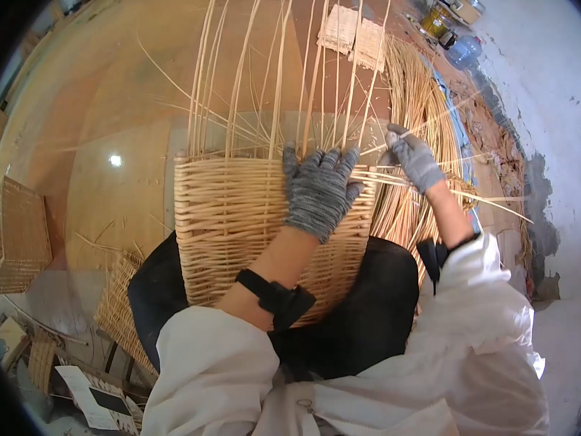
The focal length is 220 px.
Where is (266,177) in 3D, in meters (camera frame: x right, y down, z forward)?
(-0.034, -0.057, 0.310)

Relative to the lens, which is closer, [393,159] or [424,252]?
[424,252]

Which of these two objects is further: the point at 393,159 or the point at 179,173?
the point at 393,159

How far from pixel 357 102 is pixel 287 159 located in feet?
2.698

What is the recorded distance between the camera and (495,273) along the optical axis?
7.84 inches

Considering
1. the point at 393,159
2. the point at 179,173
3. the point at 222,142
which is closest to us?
the point at 179,173

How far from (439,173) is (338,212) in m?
0.163

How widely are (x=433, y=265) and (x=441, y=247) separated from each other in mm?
31

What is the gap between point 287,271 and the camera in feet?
0.887

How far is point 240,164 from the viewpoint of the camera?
294 mm

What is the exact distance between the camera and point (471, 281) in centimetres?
21.4

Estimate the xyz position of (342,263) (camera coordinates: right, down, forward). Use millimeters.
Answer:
(92, 80, 384)

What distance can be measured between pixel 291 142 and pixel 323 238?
13.9cm

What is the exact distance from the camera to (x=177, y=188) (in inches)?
10.81

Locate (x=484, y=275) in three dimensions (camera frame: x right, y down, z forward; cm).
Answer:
(25.4, 7.5, 20.4)

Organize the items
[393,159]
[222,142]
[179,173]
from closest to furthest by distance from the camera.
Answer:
1. [179,173]
2. [393,159]
3. [222,142]

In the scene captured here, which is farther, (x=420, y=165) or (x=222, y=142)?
(x=222, y=142)

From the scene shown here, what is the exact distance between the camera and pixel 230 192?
0.304 metres

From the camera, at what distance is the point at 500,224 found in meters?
0.939

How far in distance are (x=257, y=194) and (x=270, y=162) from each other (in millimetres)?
49

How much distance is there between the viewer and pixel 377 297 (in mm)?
331

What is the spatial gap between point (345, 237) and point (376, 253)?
61mm

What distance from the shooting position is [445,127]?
83.8 cm
